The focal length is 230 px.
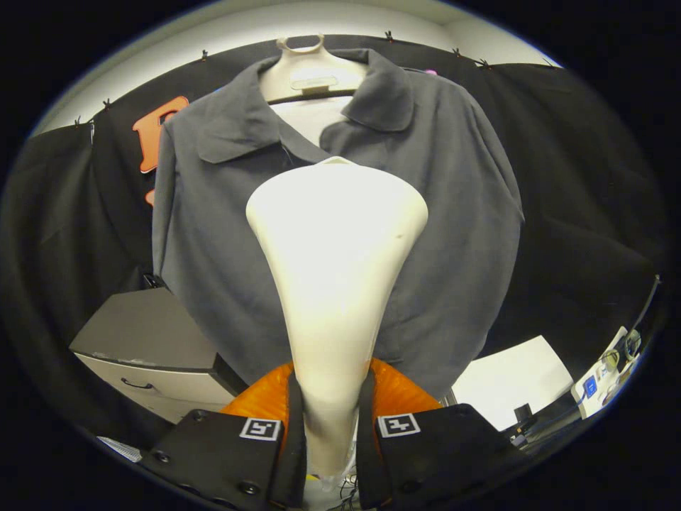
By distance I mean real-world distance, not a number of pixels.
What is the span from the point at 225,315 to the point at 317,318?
0.18 m

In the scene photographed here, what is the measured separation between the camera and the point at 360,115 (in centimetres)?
17.9

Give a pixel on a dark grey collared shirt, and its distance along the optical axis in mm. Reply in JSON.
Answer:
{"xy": [452, 233], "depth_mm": 239}

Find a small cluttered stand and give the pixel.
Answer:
(604, 375)

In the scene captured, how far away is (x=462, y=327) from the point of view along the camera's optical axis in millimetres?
292

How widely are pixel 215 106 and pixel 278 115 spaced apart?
0.08 meters

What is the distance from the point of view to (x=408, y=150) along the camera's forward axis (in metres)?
0.20

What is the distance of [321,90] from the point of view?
17.6cm

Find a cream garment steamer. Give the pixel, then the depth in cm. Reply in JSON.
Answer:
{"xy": [335, 270], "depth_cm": 10.5}

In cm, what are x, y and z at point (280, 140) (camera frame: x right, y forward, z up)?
(-5.4, 17.9, 12.1)

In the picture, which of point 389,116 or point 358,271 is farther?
point 389,116

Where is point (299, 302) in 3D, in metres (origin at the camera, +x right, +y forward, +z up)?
(-0.020, 0.108, -0.026)

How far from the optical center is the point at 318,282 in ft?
0.34

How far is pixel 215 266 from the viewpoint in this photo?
21.5 cm

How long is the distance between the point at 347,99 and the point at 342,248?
0.653 ft

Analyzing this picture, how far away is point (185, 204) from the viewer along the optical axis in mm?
195

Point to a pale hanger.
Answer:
(311, 74)

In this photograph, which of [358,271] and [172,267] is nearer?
[358,271]

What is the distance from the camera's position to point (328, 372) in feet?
0.33

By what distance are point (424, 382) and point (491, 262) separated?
272 millimetres

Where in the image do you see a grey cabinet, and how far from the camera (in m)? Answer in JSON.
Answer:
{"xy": [154, 348], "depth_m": 0.295}

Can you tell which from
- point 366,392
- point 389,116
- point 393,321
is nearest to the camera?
point 366,392
